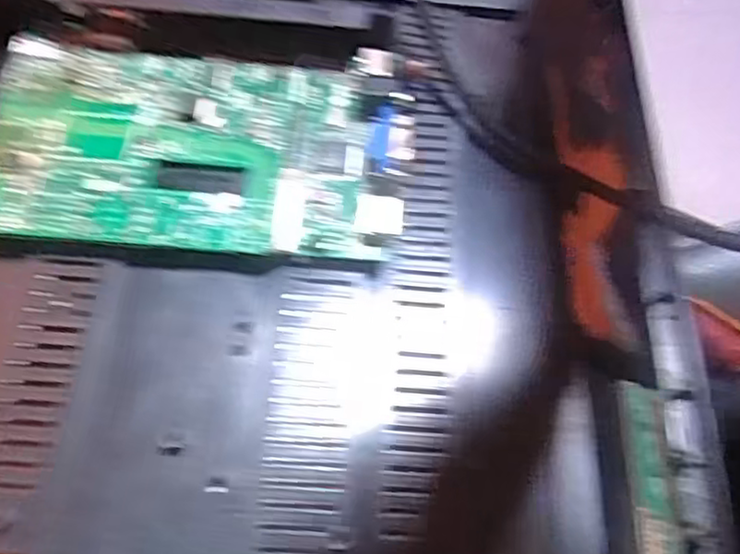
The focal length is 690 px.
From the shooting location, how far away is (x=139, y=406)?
21.4 centimetres

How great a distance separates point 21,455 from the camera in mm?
205

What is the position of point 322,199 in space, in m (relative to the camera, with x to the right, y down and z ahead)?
(-0.017, -0.028, 0.241)

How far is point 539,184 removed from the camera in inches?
10.03

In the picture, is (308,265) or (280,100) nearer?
(308,265)

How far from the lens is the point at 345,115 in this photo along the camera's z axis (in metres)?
0.257

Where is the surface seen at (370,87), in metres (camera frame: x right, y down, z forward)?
(0.000, -0.071, 0.253)

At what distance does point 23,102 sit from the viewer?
253 millimetres

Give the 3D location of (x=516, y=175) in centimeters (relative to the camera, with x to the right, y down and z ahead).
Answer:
(5.5, -3.9, 25.7)

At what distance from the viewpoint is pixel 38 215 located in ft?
0.762

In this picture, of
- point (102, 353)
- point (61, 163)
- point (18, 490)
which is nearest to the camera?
point (18, 490)

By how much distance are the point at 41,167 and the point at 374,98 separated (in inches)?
4.73

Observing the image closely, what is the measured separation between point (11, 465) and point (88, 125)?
0.120 m

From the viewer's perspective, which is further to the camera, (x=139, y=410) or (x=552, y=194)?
(x=552, y=194)

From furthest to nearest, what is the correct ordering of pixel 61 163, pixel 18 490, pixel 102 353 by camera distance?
pixel 61 163, pixel 102 353, pixel 18 490

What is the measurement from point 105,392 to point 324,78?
0.139 meters

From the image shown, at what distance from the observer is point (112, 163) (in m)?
0.243

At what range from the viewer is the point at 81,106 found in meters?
0.254

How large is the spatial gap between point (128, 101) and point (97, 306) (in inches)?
3.21

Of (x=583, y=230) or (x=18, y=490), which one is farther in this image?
(x=583, y=230)

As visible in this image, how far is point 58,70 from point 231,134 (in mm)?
73

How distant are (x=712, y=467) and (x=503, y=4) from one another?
0.672 ft

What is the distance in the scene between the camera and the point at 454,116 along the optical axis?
26.7 cm
